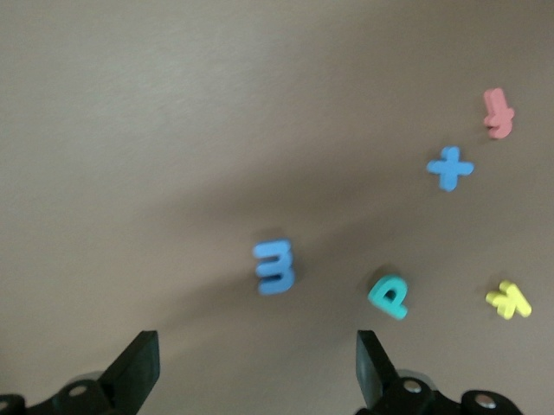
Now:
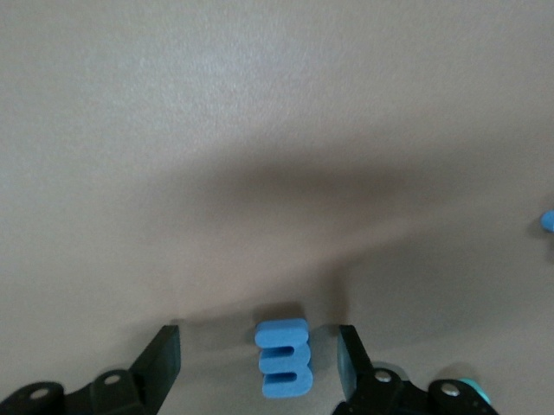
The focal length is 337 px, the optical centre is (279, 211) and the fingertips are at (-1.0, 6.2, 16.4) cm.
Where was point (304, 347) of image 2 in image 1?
[287, 255]
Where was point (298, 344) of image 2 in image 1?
[282, 253]
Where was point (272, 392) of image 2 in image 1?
[266, 289]
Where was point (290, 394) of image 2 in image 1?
[279, 290]
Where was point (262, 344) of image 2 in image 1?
[258, 255]
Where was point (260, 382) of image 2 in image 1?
[257, 286]
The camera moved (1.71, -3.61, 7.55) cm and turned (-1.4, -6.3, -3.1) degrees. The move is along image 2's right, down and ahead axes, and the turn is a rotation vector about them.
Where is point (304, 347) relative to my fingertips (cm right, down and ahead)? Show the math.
Same point in image 1: (287, 255)
Lens distortion: small
Corrected for the turn = (287, 255) rotated by (1.4, 6.3, 3.1) degrees = (322, 248)
Parallax in y = 248 - 347 = -99 px
Pixels from centre = 248 - 211 = 37 px
Depth = (focal length * move down - pixels from centre * move ahead) / parallax = (337 * (-3.61) - 37 * 7.55) / (-99) = (-1216.57 - 279.35) / (-99) = -1495.92 / (-99) = 15.1 cm
Right of the camera = (x - centre x) * depth / focal length = (304 - 279) * 15.1 / 337 = 1.1 cm
Down from the camera = (y - centre y) * depth / focal length = (347 - 211) * 15.1 / 337 = 6.1 cm
From the fingertips = (right, down, depth) - fingertips = (1.1, 6.1, 15.1) - (-1.0, 6.2, 16.4) = (2.1, -0.1, -1.3) cm
If I closed now, would that point be between the fingertips? maybe
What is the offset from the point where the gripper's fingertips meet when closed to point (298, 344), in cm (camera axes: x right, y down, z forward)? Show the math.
Same point in image 1: (282, 253)
Lens distortion: small
Corrected for the turn = (282, 253) rotated by (1.4, 6.3, 3.1) degrees = (317, 246)
Parallax in y = 246 - 344 = -98 px
Pixels from centre = 246 - 211 = 35 px
Depth = (focal length * move down - pixels from centre * move ahead) / parallax = (337 * (-3.61) - 35 * 7.55) / (-98) = (-1216.57 - 264.25) / (-98) = -1480.82 / (-98) = 15.1 cm
Right of the camera = (x - centre x) * depth / focal length = (298 - 279) * 15.1 / 337 = 0.9 cm
Down from the camera = (y - centre y) * depth / focal length = (344 - 211) * 15.1 / 337 = 6.0 cm
From the fingertips = (right, down, depth) - fingertips = (0.9, 6.0, 15.1) - (-1.0, 6.2, 16.4) = (1.9, -0.2, -1.3) cm
If I closed now, would that point be between the fingertips? yes
